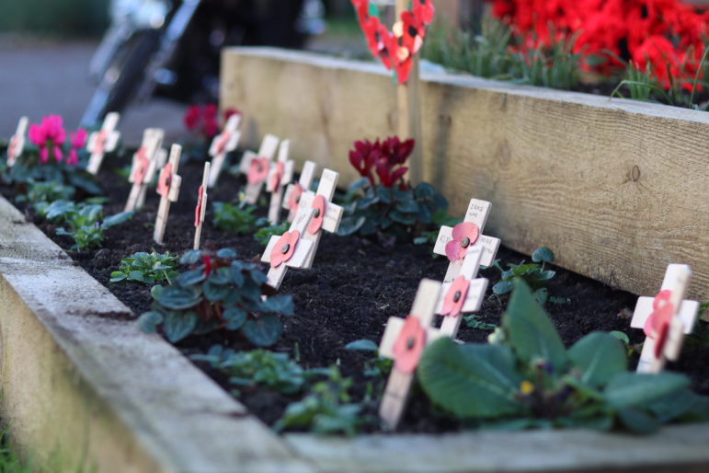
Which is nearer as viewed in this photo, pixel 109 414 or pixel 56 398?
pixel 109 414

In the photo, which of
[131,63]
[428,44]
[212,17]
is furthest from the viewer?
[212,17]

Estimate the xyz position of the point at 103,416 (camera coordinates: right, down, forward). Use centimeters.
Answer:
(-41, 29, 162)

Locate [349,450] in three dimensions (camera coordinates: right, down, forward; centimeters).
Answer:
(-1, 32, 147)

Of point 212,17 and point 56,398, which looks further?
point 212,17

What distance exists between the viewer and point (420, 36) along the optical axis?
2.99m

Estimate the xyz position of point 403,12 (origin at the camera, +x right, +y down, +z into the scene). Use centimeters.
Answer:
(15, -68, 300)

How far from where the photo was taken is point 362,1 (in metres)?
3.11

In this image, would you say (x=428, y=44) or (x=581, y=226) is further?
(x=428, y=44)

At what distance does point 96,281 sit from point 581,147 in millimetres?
1325

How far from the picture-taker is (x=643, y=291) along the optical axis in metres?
2.49

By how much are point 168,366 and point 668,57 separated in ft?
7.23

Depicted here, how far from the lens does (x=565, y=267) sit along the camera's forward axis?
109 inches

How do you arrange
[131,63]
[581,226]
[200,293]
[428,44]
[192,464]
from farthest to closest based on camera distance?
[131,63] → [428,44] → [581,226] → [200,293] → [192,464]

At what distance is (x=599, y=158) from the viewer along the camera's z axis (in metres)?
2.63

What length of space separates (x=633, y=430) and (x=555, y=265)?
4.24ft

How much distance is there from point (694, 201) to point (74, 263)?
5.06 feet

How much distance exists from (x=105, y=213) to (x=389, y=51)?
1179 mm

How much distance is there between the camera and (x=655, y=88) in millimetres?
2801

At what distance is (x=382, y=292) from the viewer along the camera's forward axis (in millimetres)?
2623

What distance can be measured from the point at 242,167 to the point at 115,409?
94.6 inches

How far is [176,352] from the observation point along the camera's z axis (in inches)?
73.4

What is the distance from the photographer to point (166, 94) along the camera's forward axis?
260 inches
